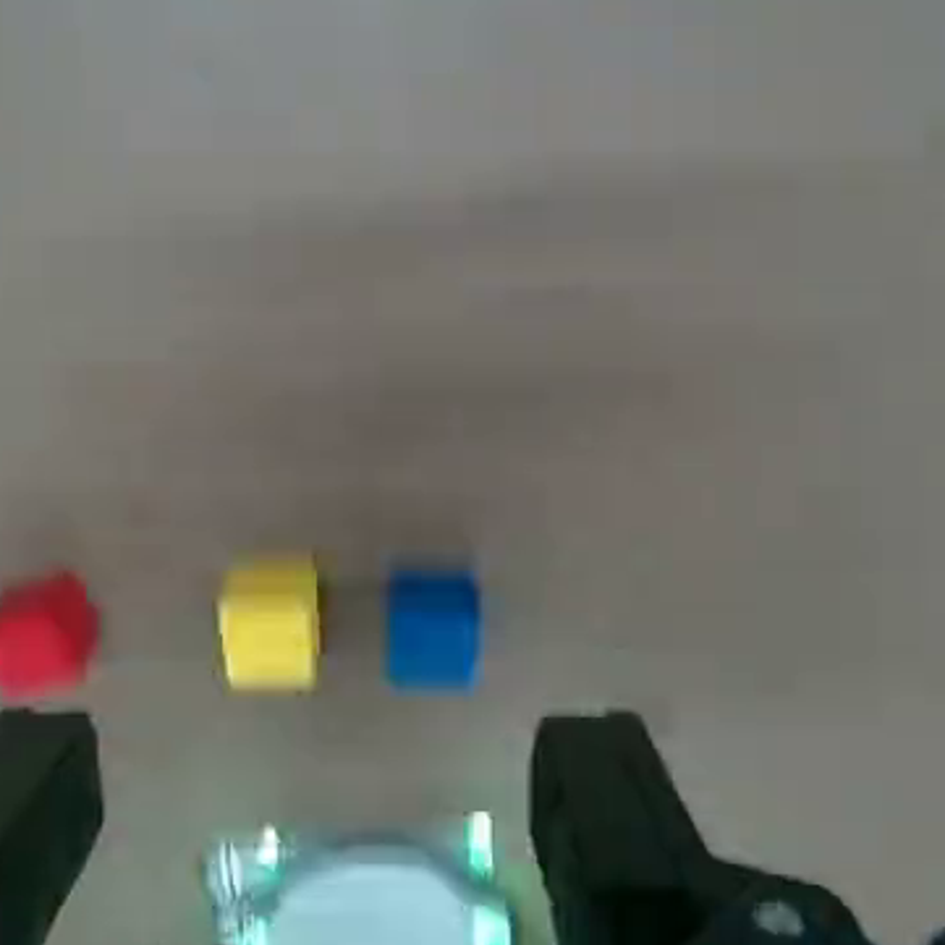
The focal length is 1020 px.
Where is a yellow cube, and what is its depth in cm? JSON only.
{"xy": [270, 598], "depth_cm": 55.7}
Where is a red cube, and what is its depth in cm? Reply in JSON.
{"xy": [32, 637], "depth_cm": 56.0}
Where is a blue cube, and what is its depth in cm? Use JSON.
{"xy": [427, 600], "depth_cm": 55.9}
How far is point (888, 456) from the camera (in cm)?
56.3
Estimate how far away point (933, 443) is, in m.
0.559
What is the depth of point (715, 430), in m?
0.559
